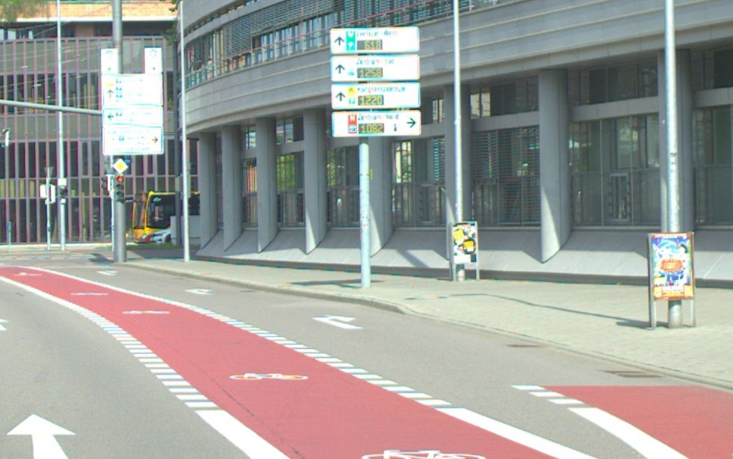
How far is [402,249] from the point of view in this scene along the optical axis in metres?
64.7

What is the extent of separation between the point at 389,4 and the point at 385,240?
20.9 ft

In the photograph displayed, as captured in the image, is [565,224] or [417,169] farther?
[417,169]

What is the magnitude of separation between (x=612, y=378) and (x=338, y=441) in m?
8.02

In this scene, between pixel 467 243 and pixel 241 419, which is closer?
pixel 241 419

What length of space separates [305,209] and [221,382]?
171 ft

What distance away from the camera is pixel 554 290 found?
4585 cm

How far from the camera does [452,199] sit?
62.8 m

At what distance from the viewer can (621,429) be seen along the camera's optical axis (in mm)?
19619

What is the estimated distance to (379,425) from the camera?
64.8 feet

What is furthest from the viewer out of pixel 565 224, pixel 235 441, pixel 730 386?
pixel 565 224

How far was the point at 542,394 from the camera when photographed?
921 inches

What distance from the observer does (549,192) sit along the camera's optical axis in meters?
56.5

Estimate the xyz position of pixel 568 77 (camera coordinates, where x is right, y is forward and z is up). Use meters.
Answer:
(4.12, 53.44, 3.10)

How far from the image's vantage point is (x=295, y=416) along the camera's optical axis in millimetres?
20701

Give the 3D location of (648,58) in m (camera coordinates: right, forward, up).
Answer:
(5.50, 51.04, 3.32)

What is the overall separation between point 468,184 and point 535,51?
21.0 feet

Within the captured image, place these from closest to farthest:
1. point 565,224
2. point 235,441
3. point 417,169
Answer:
point 235,441
point 565,224
point 417,169

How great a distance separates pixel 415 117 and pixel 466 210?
31.2 feet

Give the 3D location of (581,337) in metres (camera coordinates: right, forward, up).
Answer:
(2.72, 33.17, -1.37)

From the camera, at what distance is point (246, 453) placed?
57.0 feet

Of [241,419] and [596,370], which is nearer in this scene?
[241,419]

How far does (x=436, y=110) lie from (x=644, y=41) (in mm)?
6191
